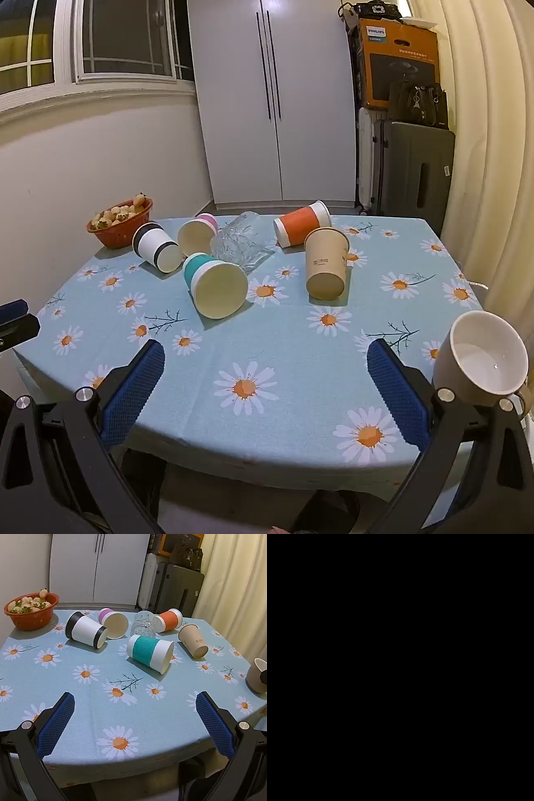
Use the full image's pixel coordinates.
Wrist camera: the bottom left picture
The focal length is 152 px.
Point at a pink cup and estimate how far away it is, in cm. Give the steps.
Pixel: (113, 624)
Edge pixels: (107, 638), (116, 611)
Apparent size = √((116 − 107)² + (638 − 611)²) = 28 px
True size ≈ 7.6 cm
Depth = focal length × true size ÷ apparent size = 152 × 7.6 ÷ 28 = 41.3 cm
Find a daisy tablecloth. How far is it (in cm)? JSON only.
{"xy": [91, 708], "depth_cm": 23.7}
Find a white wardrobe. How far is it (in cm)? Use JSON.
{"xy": [101, 543], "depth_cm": 122.6}
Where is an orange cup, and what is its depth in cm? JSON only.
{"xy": [168, 620], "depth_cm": 47.6}
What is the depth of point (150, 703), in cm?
27.0
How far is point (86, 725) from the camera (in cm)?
21.0
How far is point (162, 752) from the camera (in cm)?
19.6
